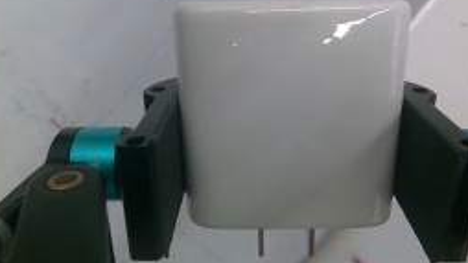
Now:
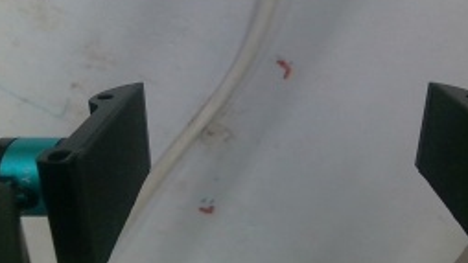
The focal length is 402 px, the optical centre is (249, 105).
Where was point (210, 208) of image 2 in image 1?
out of view
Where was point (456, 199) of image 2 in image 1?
on the gripper
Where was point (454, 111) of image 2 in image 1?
on the gripper
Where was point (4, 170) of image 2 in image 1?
on the gripper
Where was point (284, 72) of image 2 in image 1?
out of view
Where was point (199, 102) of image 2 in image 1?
out of view
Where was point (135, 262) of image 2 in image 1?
out of view
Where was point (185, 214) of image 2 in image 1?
out of view
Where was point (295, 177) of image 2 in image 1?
out of view
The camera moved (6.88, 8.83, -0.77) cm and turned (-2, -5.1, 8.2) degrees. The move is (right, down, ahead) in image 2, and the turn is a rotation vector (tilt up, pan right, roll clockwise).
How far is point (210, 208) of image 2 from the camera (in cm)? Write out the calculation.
Match in image 1: out of view, so can't triangulate
Depth ≈ 23.9 cm
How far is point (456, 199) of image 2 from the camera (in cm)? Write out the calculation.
Match in image 1: it moves with the camera, so can't triangulate
Depth ≈ 9.4 cm
